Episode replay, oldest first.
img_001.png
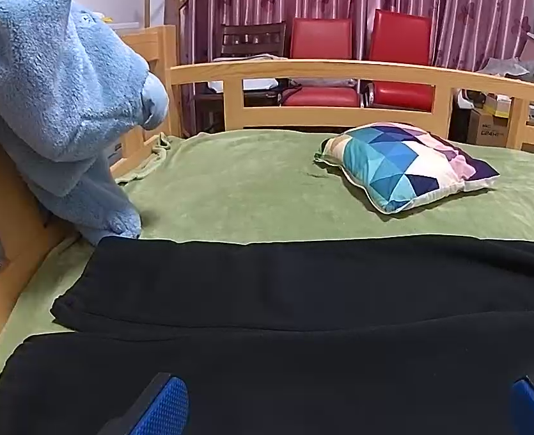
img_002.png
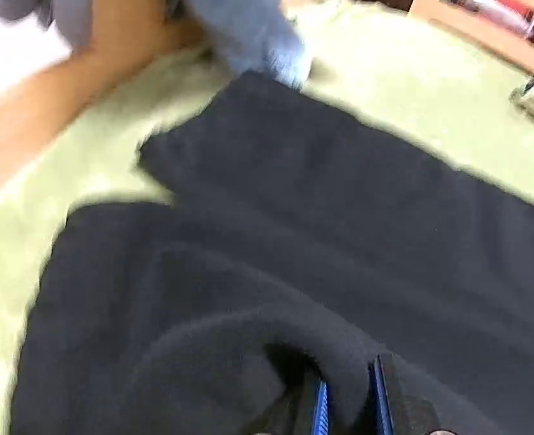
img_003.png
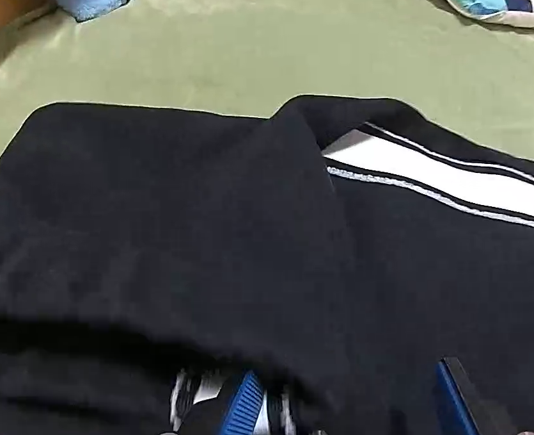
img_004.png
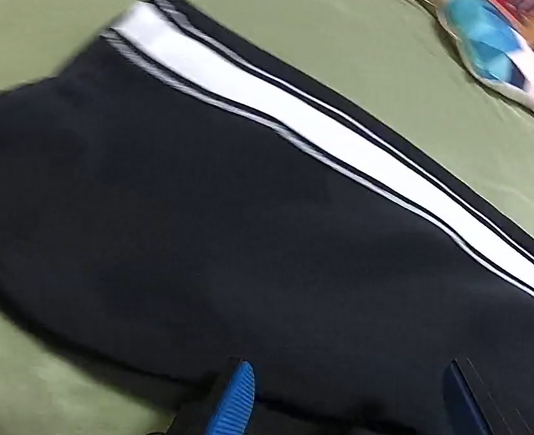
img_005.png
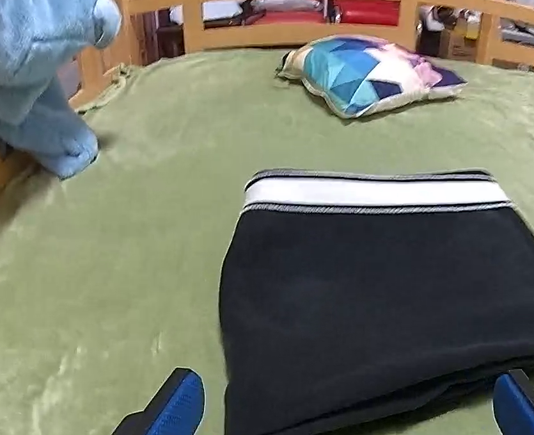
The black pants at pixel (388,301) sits 12.4 inches from the camera.
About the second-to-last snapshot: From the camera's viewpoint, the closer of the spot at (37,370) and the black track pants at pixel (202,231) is the spot at (37,370).
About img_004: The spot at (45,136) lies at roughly 6.9 inches from the camera.
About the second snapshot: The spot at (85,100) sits 15.2 inches from the camera.
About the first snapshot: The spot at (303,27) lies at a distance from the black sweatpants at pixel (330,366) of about 86.9 inches.
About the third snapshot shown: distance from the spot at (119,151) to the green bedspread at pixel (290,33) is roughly 10.0 inches
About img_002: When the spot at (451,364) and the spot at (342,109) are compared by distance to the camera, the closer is the spot at (451,364).
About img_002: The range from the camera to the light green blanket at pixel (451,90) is 24.7 inches.
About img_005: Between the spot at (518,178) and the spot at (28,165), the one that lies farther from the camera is the spot at (28,165).
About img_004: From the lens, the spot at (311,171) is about 9.4 inches away.
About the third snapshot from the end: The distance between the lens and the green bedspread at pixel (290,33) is 15.5 inches.
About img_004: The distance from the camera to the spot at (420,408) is 6.8 inches.
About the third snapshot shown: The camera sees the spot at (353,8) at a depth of 18.4 inches.
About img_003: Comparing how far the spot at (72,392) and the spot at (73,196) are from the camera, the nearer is the spot at (72,392).
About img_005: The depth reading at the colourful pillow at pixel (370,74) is 29.2 inches.
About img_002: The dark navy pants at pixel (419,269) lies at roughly 11.3 inches from the camera.
